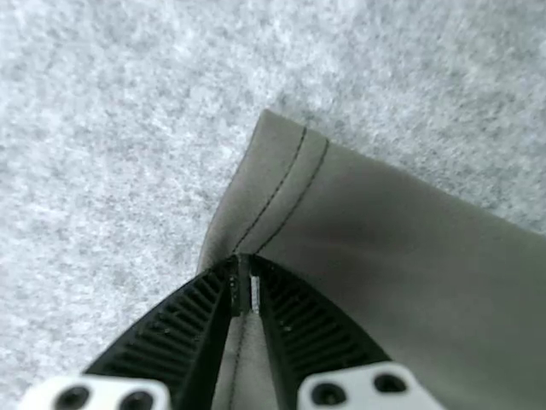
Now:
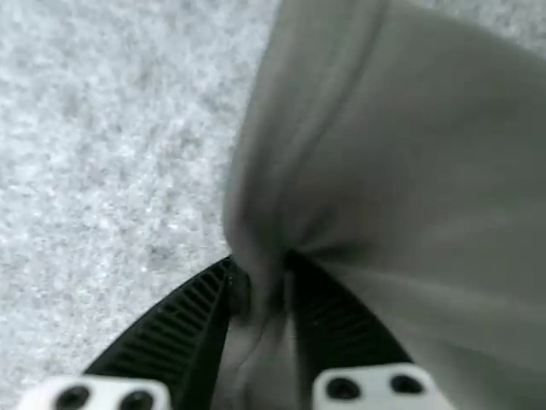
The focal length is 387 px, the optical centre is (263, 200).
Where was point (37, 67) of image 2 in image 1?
[95, 253]
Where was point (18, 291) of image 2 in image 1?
out of view
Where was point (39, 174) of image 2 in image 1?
[92, 330]
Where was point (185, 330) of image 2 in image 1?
on the gripper
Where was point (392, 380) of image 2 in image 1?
on the gripper
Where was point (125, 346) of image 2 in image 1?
on the gripper
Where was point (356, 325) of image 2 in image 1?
on the gripper
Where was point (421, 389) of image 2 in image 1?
on the gripper
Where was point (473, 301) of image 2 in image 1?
out of view
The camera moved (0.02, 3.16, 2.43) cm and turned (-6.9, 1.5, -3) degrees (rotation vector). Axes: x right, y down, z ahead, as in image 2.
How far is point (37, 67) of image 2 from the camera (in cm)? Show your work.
In image 1: (95, 253)
Lens distortion: small
With the camera's turn undone = (95, 253) rotated by (6.9, -1.5, 3) degrees = (83, 197)
Parallax in y = 197 - 67 = 130 px
Pixels from centre = 197 - 200 = -3 px
Depth = (focal length × move down - pixels from centre × move ahead) / parallax = (387 × 3.16 - (-3) × 2.43) / 130 = (1222.92 - (-7.29)) / 130 = 1230.21 / 130 = 9.5 cm
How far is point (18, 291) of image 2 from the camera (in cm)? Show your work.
In image 1: out of view, so can't triangulate
Depth ≈ 12.9 cm
